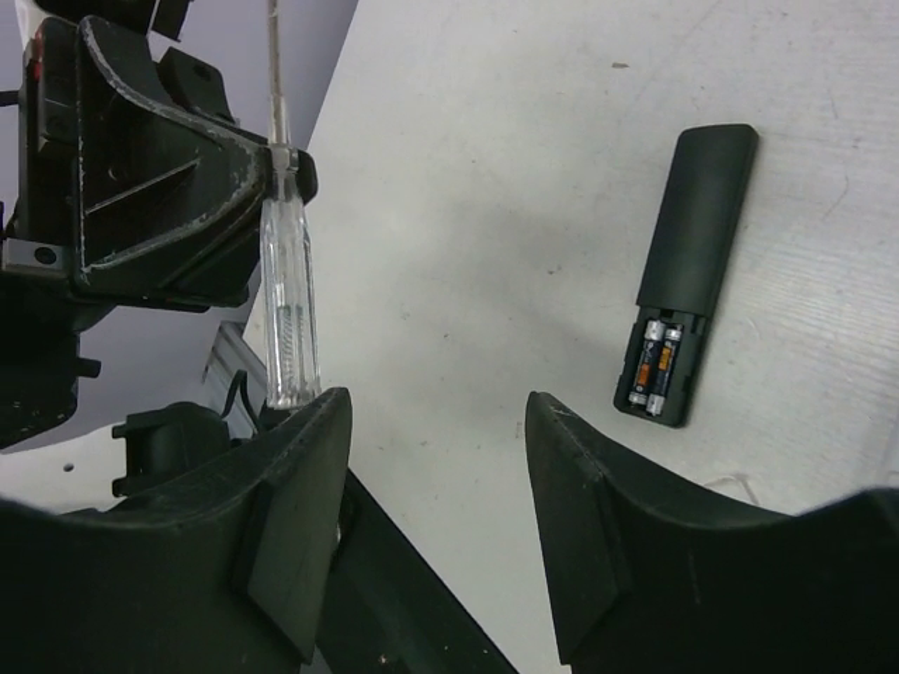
Were this image turned on its side clockwise, would the flat-blade screwdriver located at (288, 316) be shown below or above the slim black plastic remote control located at (691, 226)?
1) above
2) below

1) above

To move the slim black plastic remote control located at (691, 226) toward the frame edge it is already nearest, should the wrist yaw right or left?
1) right
2) left

2) left

If the flat-blade screwdriver located at (288, 316) were moved to exactly where the slim black plastic remote control located at (691, 226) is, would it look bigger in the photo?
1) yes
2) no

2) no

